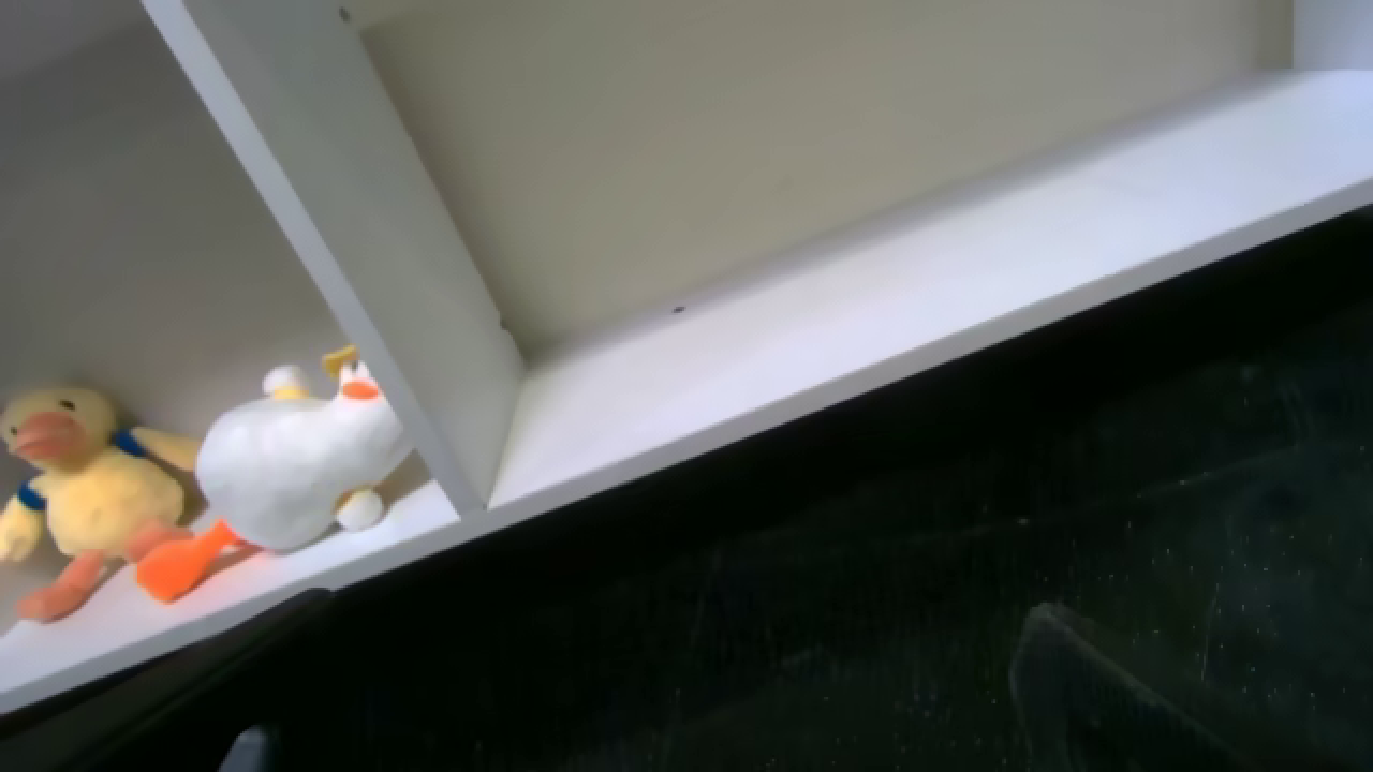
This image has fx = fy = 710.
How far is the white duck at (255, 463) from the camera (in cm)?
35.5
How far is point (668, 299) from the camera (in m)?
0.476
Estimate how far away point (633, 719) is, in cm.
30.7
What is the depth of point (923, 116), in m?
0.438
